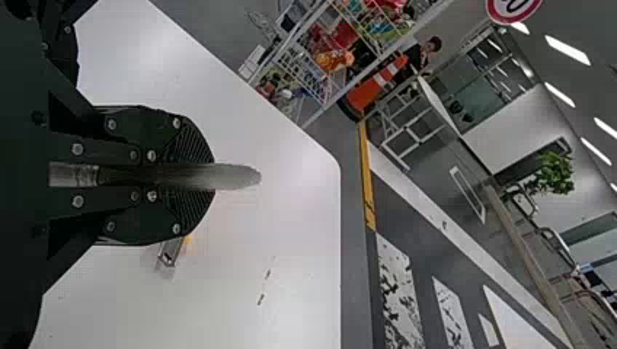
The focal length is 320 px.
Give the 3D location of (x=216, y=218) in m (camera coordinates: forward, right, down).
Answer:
(0.406, -0.125, 0.059)

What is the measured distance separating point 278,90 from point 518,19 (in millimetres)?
2477

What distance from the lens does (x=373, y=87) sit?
123.75 inches

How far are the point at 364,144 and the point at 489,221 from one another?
142.90 inches

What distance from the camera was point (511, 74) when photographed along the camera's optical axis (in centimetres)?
590.1

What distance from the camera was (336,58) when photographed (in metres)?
1.339

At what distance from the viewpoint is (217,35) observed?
2327mm

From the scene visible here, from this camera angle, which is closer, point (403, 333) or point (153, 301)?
point (153, 301)

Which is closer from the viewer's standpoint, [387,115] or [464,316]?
[464,316]

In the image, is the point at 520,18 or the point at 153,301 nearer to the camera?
the point at 153,301

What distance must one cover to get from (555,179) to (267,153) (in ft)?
24.709

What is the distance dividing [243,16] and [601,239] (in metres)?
7.958

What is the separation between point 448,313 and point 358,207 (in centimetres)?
100.4

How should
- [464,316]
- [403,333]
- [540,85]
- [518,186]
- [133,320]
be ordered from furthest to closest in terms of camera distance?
[518,186] → [540,85] → [464,316] → [403,333] → [133,320]

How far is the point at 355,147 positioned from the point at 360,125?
54.9cm

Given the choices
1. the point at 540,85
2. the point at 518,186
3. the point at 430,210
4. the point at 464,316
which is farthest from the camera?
the point at 518,186

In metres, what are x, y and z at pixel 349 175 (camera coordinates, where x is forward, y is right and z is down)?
(2.572, 0.296, 0.017)

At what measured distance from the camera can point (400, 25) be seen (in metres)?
1.043

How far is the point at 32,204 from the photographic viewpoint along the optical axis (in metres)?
0.086

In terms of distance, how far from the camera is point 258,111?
0.633m

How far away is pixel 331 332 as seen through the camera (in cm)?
43.1

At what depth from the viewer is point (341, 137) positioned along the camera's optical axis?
288.9 centimetres

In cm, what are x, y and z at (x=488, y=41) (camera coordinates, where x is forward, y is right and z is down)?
(582.0, 324.2, -244.9)
